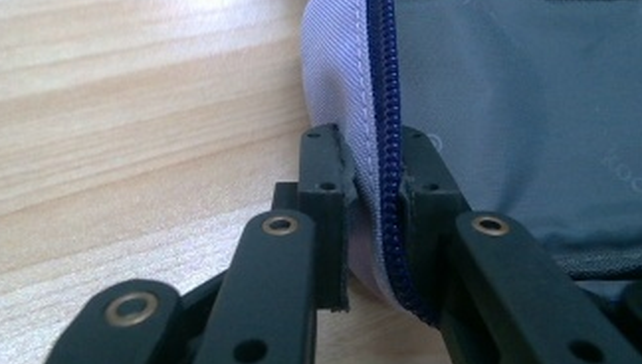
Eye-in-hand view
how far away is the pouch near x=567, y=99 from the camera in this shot Roughly 13.1 centimeters.
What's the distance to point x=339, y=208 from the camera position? Roughly 7.9 centimeters.
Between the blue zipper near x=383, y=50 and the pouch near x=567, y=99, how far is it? Roughly 8.3 centimeters.
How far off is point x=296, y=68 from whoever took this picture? Roughly 14.4 centimeters.
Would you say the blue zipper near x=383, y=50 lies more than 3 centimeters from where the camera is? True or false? True.
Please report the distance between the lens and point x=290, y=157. Roughly 12.8 centimeters.
